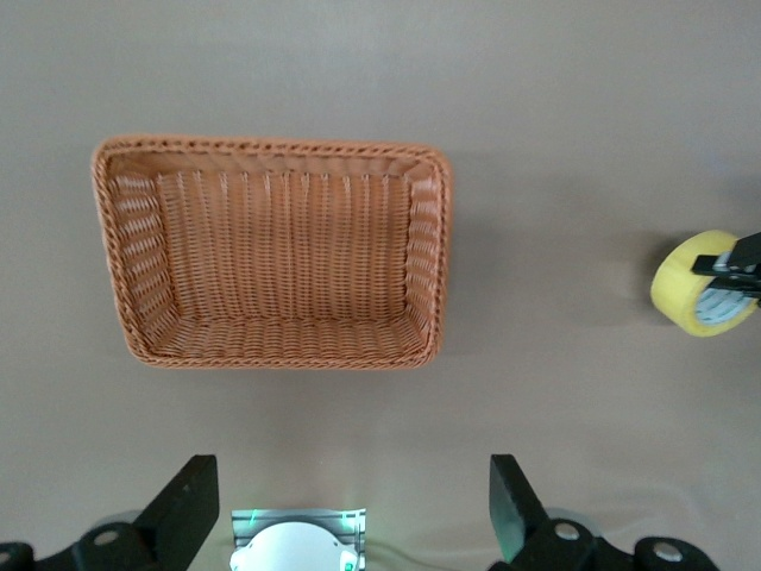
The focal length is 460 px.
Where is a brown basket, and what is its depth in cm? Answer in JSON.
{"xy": [274, 149], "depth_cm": 42.4}
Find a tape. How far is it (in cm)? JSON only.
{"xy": [700, 284], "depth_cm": 48.1}
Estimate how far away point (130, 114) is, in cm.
45.9
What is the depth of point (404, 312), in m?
0.544
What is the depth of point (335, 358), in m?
0.505
